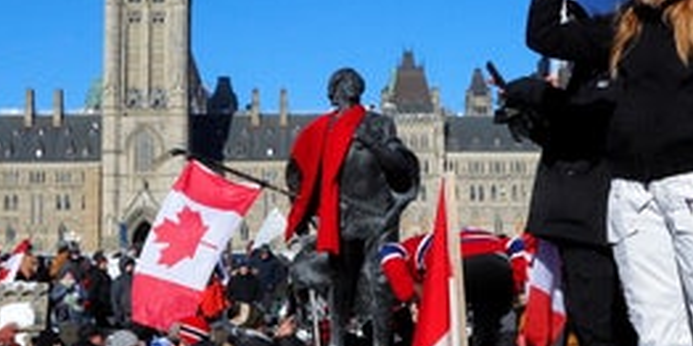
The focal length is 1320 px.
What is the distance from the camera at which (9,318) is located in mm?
9880

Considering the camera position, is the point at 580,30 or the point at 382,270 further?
the point at 382,270

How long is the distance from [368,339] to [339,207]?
3163 mm

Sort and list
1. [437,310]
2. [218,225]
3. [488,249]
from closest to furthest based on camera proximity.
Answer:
1. [437,310]
2. [488,249]
3. [218,225]

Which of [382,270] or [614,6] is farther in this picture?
[382,270]

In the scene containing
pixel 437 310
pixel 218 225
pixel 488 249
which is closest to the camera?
pixel 437 310

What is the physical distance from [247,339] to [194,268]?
2825 mm

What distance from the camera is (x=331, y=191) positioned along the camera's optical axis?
8.40 m

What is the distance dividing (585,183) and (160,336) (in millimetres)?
9615

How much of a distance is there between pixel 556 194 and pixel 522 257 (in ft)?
13.6

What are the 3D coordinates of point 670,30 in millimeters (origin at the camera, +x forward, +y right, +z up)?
(4208, 1040, 458)

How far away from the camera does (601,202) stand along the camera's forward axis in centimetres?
527

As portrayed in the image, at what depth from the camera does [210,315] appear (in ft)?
47.3

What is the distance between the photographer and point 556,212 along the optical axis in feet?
17.6

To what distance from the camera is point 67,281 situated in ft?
75.6

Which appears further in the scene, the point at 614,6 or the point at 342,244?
the point at 342,244

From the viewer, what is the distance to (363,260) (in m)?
8.65

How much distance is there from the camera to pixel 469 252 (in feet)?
26.1

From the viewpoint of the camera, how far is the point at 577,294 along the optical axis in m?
5.19

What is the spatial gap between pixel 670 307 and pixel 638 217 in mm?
294

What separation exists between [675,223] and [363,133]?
14.7 feet

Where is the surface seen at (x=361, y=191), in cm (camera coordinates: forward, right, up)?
(841, 9, -12)

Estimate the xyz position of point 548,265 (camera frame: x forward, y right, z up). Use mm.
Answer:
(6392, 980, -448)
